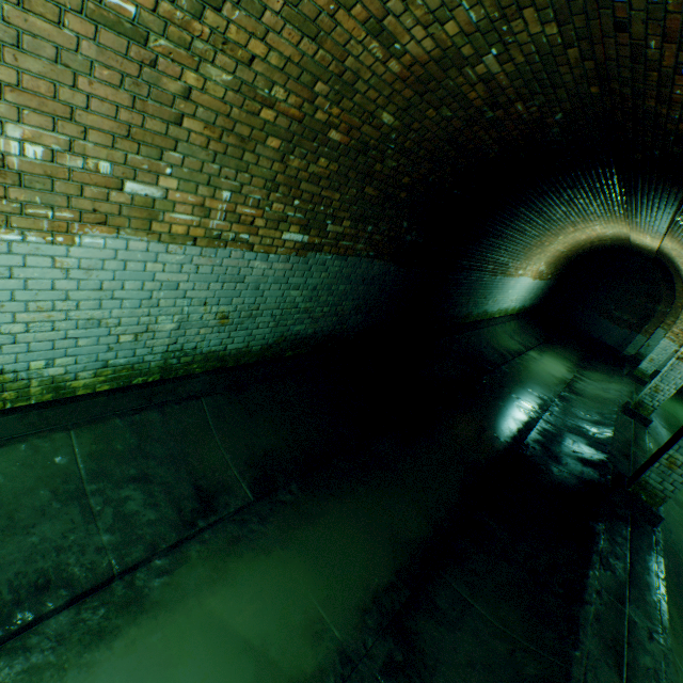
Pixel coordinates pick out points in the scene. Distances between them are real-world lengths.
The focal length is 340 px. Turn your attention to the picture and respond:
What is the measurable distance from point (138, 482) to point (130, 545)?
566 mm

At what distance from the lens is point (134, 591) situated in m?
2.70

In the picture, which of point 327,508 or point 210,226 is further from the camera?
point 327,508

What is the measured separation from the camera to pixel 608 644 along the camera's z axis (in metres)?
3.26

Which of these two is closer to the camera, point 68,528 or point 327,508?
point 68,528

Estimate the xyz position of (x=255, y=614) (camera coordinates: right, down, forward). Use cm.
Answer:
(-72, 228, 286)

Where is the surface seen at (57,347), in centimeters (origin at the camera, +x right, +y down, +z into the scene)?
(-237, 5, 285)

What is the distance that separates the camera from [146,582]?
109 inches

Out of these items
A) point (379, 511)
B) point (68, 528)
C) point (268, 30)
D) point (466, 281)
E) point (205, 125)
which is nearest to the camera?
point (268, 30)

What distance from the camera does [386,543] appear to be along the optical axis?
387 cm

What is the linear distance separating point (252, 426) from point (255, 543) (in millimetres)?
1357

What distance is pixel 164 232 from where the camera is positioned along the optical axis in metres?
2.90

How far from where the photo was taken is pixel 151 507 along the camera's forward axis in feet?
10.3

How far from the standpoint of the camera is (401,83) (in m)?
2.98

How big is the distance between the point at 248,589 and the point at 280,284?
123 inches

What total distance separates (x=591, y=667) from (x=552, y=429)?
5309mm

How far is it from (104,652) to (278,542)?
4.84 ft

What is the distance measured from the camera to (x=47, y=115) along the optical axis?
2.02 meters

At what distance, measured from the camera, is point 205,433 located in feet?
12.8

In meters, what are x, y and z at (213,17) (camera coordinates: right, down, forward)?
(-0.77, -1.95, 2.05)

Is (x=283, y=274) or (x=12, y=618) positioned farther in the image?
(x=283, y=274)

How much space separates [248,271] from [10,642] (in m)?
3.34

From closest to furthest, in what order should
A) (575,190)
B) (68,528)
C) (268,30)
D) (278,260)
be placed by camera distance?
(268,30)
(68,528)
(278,260)
(575,190)
